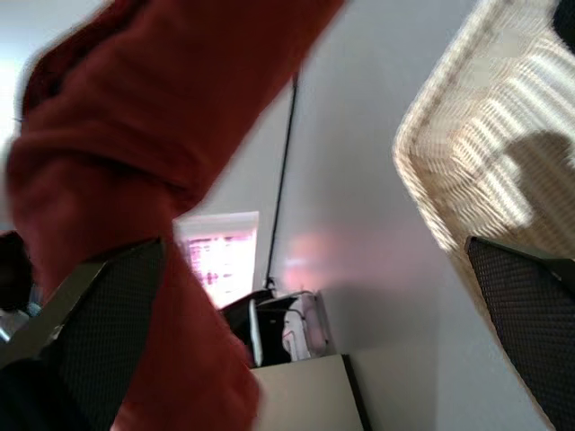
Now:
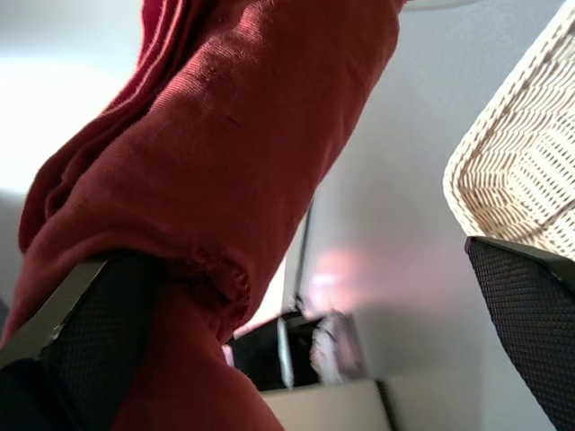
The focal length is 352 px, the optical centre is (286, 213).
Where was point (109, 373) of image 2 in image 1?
on the gripper
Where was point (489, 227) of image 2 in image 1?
[435, 192]
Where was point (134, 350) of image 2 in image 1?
on the gripper
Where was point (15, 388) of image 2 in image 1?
on the gripper
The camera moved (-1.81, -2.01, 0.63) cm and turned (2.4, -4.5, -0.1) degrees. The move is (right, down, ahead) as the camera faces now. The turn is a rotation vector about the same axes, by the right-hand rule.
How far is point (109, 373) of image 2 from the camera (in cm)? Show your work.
Match in image 1: it moves with the camera, so can't triangulate
Depth by eye ≈ 7.3 cm
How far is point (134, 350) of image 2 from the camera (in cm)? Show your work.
Match in image 1: it moves with the camera, so can't triangulate
Depth by eye ≈ 8.4 cm
